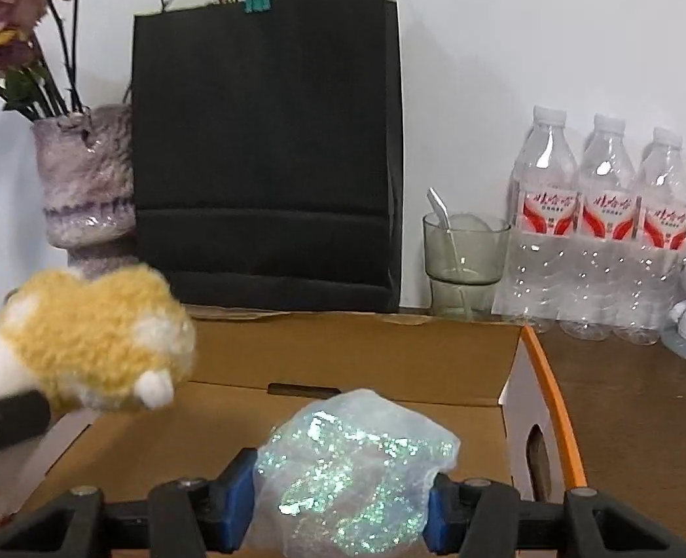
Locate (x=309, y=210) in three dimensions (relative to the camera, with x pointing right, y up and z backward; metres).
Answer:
(-0.029, 0.060, -0.422)

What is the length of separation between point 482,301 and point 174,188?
318 millimetres

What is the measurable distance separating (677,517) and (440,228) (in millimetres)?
316

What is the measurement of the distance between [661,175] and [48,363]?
511 mm

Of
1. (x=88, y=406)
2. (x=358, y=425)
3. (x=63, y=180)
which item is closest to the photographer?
(x=358, y=425)

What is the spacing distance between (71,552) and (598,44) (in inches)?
21.48

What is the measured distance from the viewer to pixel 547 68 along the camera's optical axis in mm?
433

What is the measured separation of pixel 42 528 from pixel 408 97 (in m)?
0.488

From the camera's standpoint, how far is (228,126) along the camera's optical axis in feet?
1.374

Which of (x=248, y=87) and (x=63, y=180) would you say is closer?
(x=248, y=87)

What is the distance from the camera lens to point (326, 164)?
15.88 inches

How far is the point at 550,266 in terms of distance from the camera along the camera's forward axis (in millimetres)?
452

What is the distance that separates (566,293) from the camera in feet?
1.519

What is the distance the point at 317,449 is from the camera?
0.397 feet

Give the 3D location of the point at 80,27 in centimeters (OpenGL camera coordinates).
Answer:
(-33.7, 34.3, -51.1)

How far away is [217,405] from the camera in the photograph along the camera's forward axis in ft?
1.192

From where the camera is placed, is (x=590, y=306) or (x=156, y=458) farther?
(x=590, y=306)

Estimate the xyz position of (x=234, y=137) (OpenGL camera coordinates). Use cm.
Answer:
(-9.7, 12.9, -42.1)

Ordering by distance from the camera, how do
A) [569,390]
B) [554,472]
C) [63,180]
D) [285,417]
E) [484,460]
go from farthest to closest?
[63,180] → [569,390] → [285,417] → [484,460] → [554,472]

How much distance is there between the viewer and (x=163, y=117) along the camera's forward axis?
42.5 centimetres

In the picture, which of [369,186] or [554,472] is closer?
[554,472]

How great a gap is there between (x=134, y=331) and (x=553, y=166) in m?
0.397

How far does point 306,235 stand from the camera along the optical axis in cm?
42.9
